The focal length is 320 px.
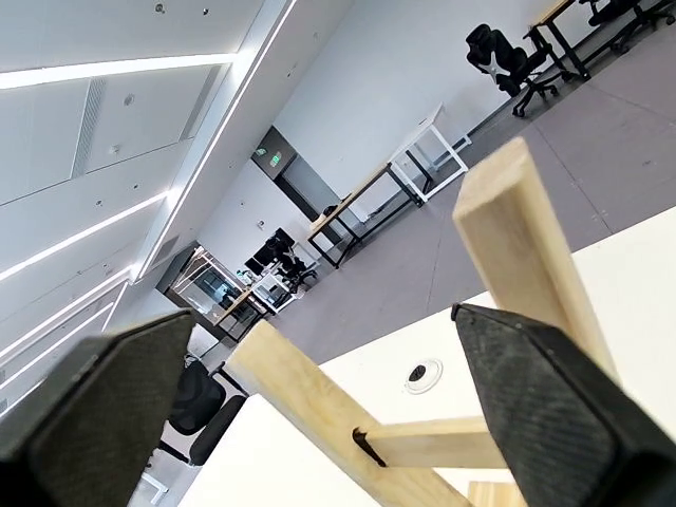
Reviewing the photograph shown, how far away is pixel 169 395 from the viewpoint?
83 millimetres

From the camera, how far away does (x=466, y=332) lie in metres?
0.09

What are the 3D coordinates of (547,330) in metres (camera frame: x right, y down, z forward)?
(0.045, 0.010, 0.066)

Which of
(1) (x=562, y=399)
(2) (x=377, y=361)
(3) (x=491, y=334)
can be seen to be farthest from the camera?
(2) (x=377, y=361)

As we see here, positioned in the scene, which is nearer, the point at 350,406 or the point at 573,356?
the point at 573,356

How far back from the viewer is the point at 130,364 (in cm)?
6.8

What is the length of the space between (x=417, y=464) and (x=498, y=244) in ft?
0.38

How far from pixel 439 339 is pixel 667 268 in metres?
0.24

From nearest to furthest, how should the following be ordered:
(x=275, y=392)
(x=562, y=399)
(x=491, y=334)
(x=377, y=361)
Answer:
1. (x=562, y=399)
2. (x=491, y=334)
3. (x=275, y=392)
4. (x=377, y=361)

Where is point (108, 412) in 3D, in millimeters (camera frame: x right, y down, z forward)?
(-42, 24, 61)

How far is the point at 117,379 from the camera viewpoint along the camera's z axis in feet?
0.21

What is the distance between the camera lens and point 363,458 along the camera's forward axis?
171mm

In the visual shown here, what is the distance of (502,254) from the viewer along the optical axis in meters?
0.10

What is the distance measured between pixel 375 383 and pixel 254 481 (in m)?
0.30

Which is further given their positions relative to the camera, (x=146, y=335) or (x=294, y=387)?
(x=294, y=387)

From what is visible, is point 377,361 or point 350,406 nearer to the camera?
point 350,406

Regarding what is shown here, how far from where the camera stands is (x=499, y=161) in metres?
0.11

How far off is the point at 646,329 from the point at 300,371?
0.28 metres

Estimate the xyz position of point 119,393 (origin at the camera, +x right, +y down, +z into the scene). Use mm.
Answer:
(-42, 22, 64)

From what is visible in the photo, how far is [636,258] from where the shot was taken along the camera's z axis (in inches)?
12.12

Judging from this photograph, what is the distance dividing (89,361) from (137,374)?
0.01 meters

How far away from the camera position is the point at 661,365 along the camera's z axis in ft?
0.76
